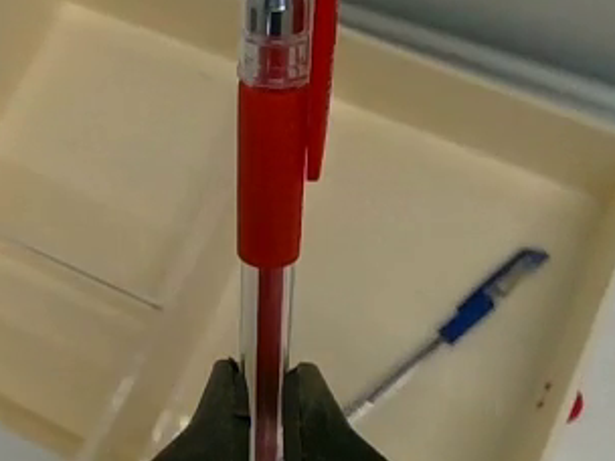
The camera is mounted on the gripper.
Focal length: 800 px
depth at the red pen = 109 millimetres
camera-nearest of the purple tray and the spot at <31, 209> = no purple tray in view
the spot at <166, 178> distance to camera = 413 millimetres
depth of the spot at <344, 187> = 404 millimetres
blue pen position in the image = <452, 326>
